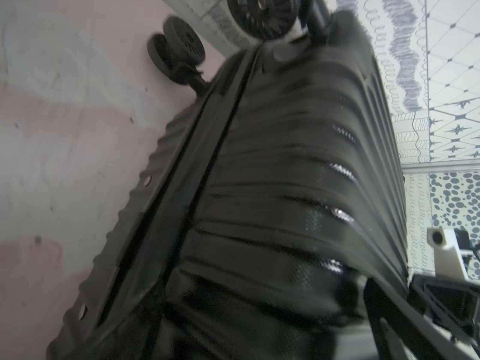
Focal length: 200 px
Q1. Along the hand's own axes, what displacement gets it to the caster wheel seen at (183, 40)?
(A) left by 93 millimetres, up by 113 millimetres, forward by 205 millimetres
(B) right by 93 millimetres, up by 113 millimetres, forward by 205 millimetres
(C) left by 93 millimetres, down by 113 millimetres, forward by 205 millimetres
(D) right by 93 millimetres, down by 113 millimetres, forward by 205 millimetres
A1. (A)

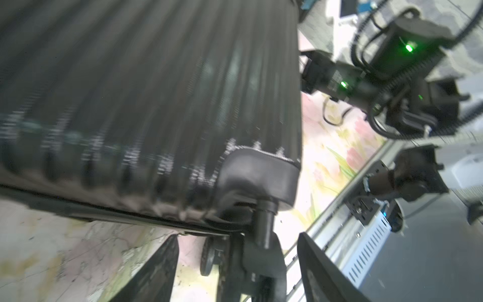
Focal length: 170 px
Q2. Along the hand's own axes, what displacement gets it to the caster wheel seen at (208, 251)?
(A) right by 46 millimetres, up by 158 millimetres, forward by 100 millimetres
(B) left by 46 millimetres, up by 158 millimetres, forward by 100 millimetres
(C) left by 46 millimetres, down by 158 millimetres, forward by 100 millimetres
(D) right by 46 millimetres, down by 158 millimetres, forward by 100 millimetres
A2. (C)

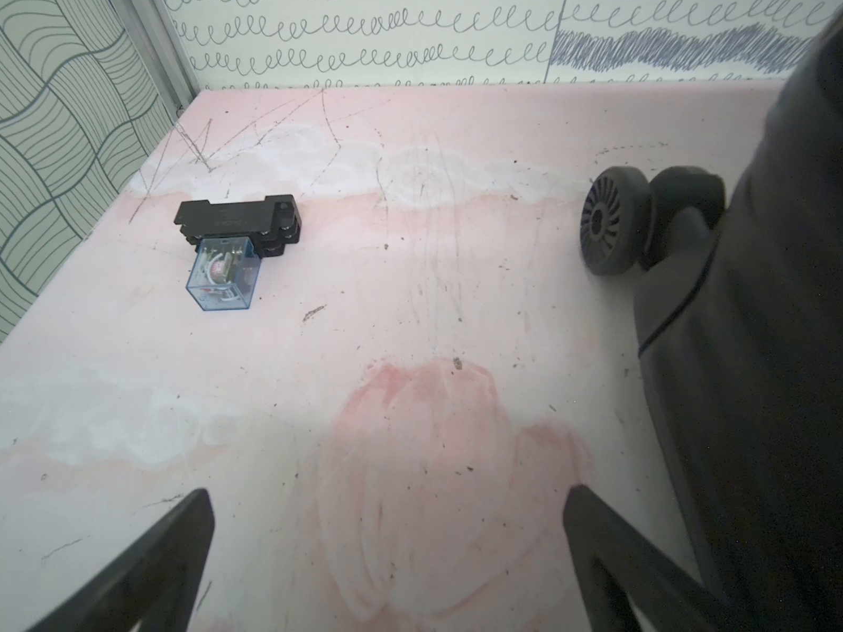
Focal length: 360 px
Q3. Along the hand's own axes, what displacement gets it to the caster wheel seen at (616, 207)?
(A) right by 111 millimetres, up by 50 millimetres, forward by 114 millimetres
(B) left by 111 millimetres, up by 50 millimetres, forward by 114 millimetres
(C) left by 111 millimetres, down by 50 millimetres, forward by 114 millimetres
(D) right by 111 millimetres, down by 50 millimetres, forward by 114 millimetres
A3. (A)

